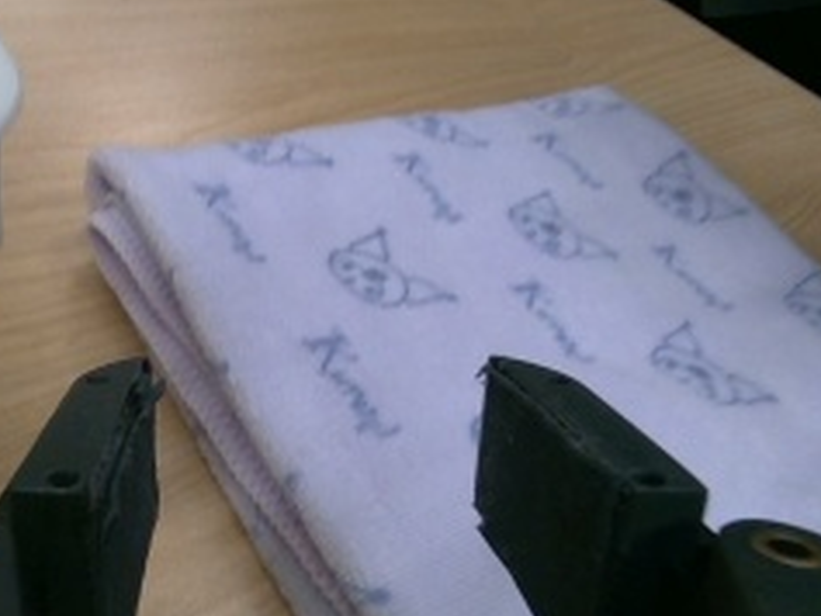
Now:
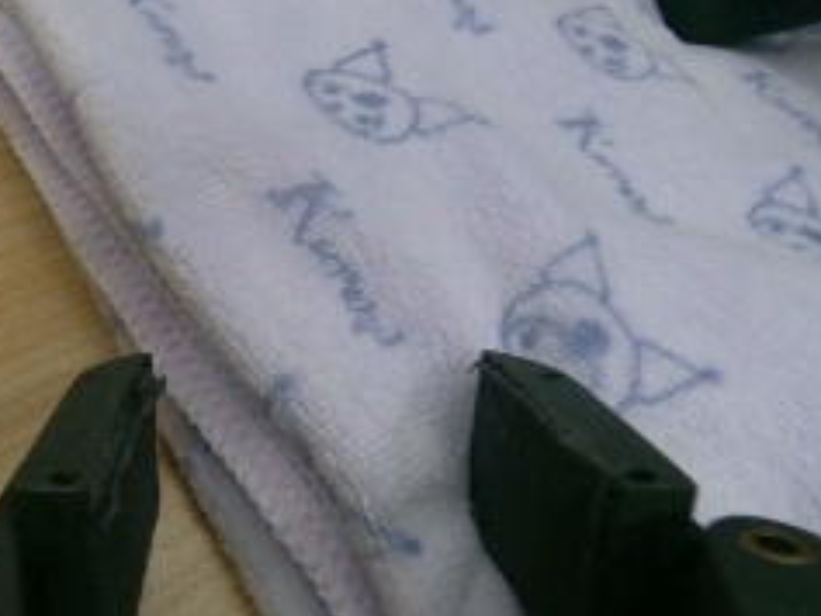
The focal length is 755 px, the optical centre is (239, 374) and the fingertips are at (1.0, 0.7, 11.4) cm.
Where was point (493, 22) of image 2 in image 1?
[462, 214]
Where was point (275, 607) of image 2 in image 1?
out of view
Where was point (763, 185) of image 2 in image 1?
[662, 334]
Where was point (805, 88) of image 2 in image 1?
[700, 261]
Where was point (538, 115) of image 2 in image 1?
[496, 283]
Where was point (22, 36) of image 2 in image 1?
[131, 227]
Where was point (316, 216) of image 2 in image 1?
[335, 357]
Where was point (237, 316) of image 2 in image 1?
[278, 426]
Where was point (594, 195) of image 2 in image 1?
[536, 342]
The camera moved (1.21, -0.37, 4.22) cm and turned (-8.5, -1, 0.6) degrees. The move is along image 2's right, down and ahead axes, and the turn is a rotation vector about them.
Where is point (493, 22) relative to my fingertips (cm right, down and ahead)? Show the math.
Match in image 1: (462, 214)
Lens distortion: small
Without the rotation = (462, 214) rotated by (8.5, 1, -0.6) degrees = (484, 88)
Parallax in y = 88 - 22 = 66 px
Pixels from centre = 88 - 374 = -286 px
Depth = (focal length * move down - pixels from centre * move ahead) / parallax = (755 * (-0.37) - (-286) * 4.22) / 66 = (-279.35 - (-1206.92)) / 66 = 927.57 / 66 = 14.1 cm
Right of the camera = (x - centre x) * depth / focal length = (493 - 239) * 14.1 / 755 = 4.7 cm
Down from the camera = (y - centre y) * depth / focal length = (22 - 374) * 14.1 / 755 = -6.6 cm
Offset = (right, down, depth) - fingertips = (4.7, -6.6, 14.1) - (1.0, 0.7, 11.4) = (3.7, -7.3, 2.7) cm
If I closed now, would that point be between the fingertips? no
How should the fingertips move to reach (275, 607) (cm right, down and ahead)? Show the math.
Match in image 1: out of view, so can't triangulate
Depth ≈ 9.9 cm
Right of the camera = (x - centre x) * depth / focal length = (275 - 239) * 9.9 / 755 = 0.5 cm
Down from the camera = (y - centre y) * depth / focal length = (607 - 374) * 9.9 / 755 = 3.1 cm
Offset = (right, down, depth) - fingertips = (0.5, 3.1, 9.9) - (1.0, 0.7, 11.4) = (-0.5, 2.4, -1.5) cm
If I closed now, would that point be between the fingertips? maybe
